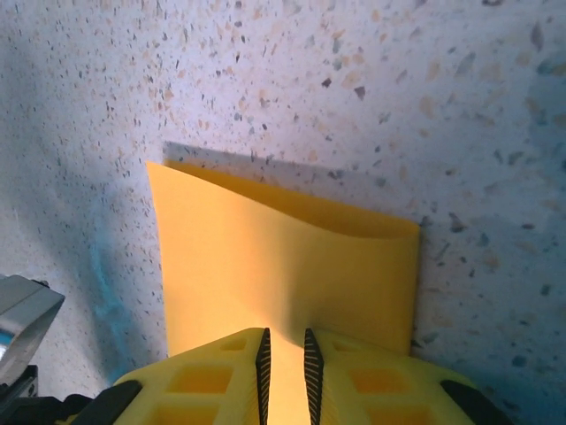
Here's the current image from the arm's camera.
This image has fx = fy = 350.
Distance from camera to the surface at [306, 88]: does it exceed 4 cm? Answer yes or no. yes
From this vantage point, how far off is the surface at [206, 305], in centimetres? 12.1 cm
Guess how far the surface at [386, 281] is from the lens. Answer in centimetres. 7.3 cm
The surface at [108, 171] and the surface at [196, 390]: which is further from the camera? the surface at [108, 171]
